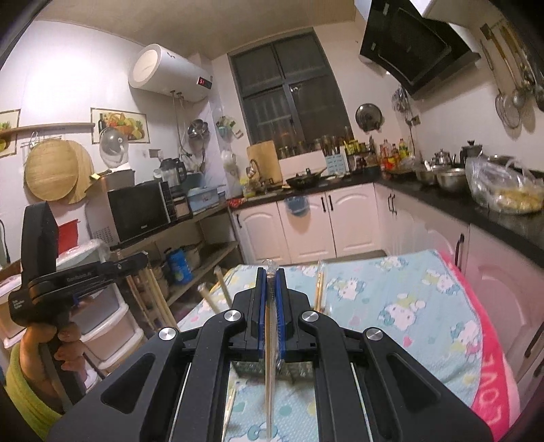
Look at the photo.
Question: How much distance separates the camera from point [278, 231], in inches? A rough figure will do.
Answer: 71 inches.

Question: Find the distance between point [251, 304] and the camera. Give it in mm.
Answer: 89 millimetres.

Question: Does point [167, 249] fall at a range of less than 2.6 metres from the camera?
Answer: Yes.

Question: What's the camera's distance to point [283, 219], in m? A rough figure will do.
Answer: 1.77 metres.

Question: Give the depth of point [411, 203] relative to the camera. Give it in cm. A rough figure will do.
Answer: 81 centimetres.

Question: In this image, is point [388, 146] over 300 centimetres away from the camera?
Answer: No.

